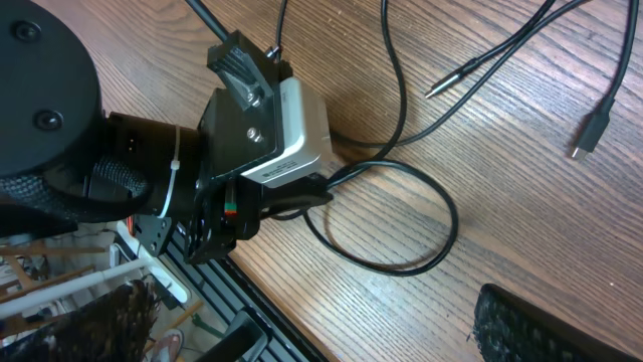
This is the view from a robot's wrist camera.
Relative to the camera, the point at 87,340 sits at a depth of 0.066 metres.
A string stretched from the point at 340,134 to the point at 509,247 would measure 0.164 metres.
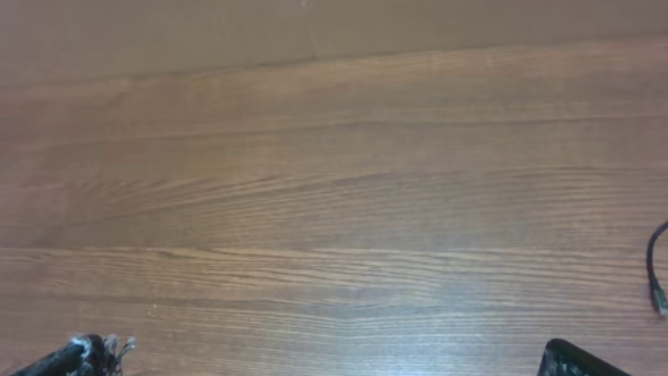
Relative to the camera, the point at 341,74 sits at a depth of 0.746 metres.
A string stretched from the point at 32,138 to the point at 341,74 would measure 0.587 metres.
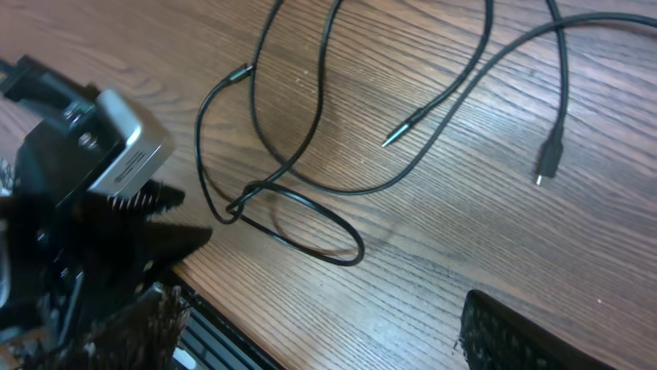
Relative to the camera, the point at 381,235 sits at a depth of 0.292 metres.
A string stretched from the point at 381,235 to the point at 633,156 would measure 0.181 metres.
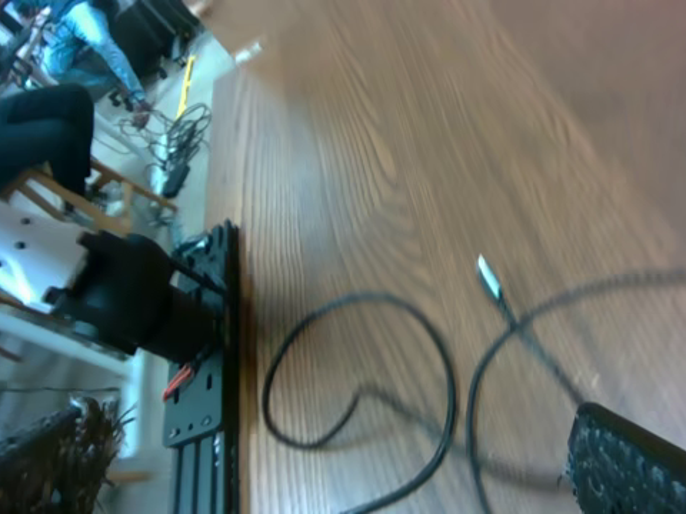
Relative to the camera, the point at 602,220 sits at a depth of 0.337 metres.
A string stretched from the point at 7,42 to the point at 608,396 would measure 2.609 metres.
